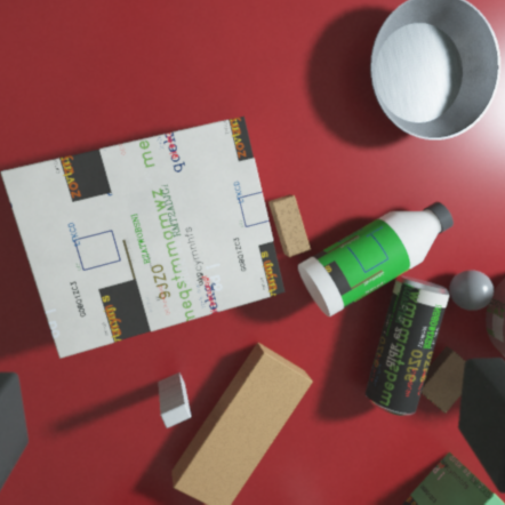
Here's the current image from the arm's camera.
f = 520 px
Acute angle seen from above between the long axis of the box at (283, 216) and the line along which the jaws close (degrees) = 74
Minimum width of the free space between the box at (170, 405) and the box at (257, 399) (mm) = 40
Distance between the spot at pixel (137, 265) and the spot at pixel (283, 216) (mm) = 147
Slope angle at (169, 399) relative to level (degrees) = 90
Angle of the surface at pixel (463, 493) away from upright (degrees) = 0
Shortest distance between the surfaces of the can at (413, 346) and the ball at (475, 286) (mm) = 13
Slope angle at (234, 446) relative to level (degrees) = 0
